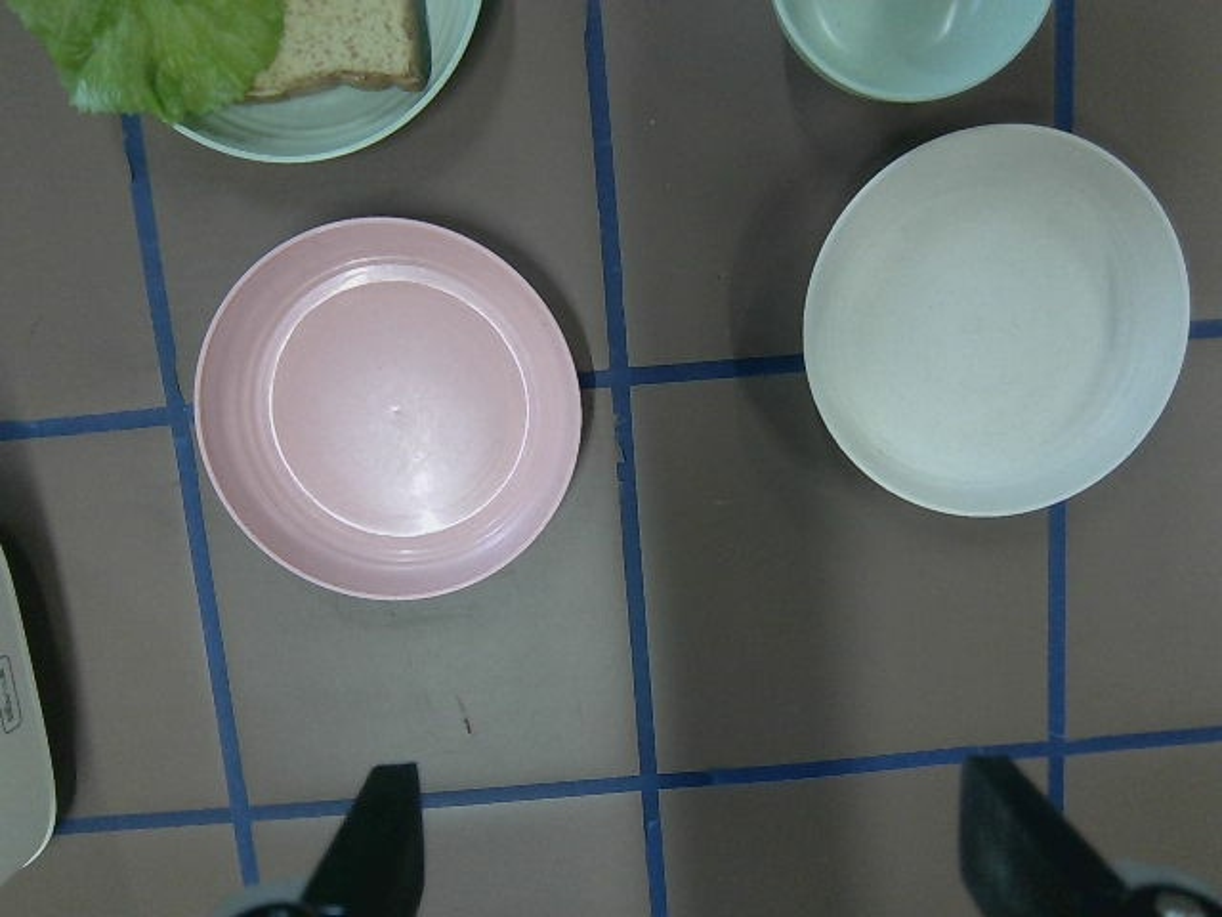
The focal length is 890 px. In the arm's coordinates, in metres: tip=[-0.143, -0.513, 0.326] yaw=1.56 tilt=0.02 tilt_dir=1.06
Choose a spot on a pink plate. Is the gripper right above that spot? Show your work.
Pink plate: at (388, 402)
Spot straight below the gripper: (631, 489)
Offset right in the image ≈ -0.133 m
Offset up in the image ≈ 0.053 m
Image right, in the arm's axes = (cos(yaw), sin(yaw)) = (cos(1.56), sin(1.56)) = (0.011, 1.000)
Image up, in the arm's axes = (-sin(yaw), cos(yaw)) = (-1.000, 0.011)
Move = offset right × image right + offset up × image up = -0.133 × (0.011, 1.000) + 0.053 × (-1.000, 0.011) = (-0.054, -0.132) m
Goal = tip + move = (-0.143, -0.513) + (-0.054, -0.132) = (-0.197, -0.645) m
Distance to move = √((-0.054)² + (-0.132)²) = 0.143 m
Lined up (within 0.02 m)? 0.143 ≥ 0.02, so no
